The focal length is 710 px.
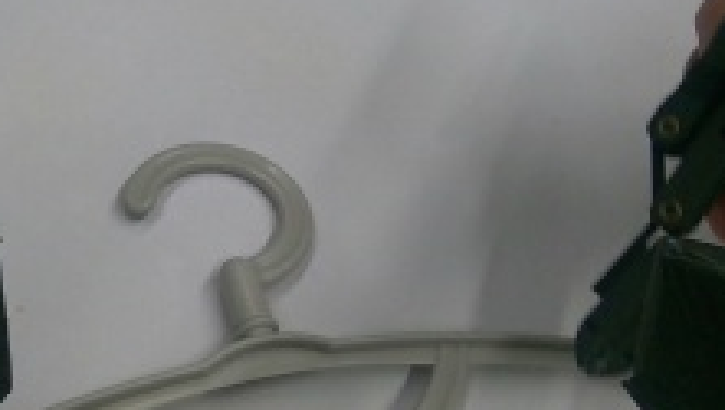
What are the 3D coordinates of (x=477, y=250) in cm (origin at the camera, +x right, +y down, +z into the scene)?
(4.0, 1.7, 26.7)

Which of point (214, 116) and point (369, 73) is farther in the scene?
point (369, 73)

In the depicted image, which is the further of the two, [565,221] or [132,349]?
[565,221]

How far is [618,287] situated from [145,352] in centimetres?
13.5

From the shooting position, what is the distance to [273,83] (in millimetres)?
295

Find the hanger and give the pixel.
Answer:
(254, 303)

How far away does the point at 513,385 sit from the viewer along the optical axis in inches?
9.23

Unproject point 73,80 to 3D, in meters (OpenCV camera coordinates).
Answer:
(-0.113, -0.049, 0.267)

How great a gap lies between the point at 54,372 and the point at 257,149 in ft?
0.37

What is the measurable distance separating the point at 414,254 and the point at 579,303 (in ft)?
0.20

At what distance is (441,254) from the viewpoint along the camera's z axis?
0.26 metres

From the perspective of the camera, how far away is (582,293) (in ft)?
0.88

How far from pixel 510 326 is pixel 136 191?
5.32 inches

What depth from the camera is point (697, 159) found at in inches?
7.71

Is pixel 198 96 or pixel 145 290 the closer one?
pixel 145 290

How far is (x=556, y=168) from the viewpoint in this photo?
30.6cm

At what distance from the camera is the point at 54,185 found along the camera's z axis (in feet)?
0.77

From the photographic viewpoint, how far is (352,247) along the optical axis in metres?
0.25
